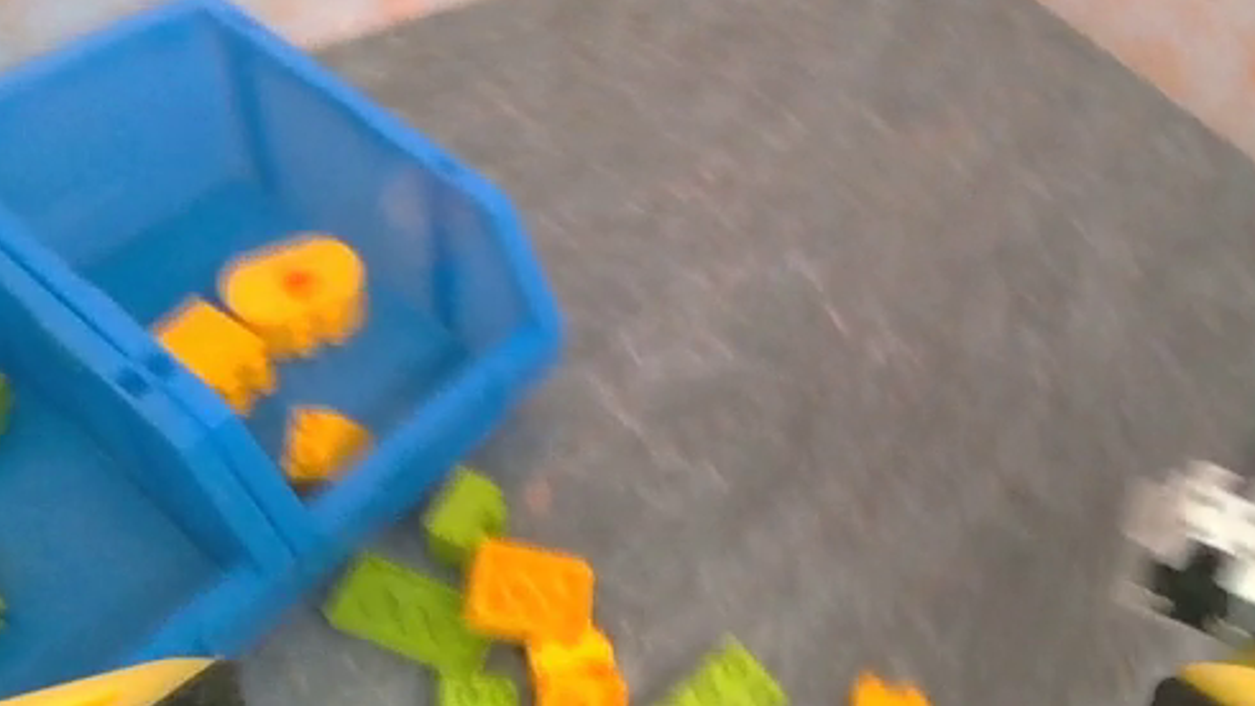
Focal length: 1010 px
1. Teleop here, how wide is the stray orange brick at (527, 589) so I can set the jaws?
About 2.0 inches.
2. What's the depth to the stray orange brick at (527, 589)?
I'd say 16.1 inches.
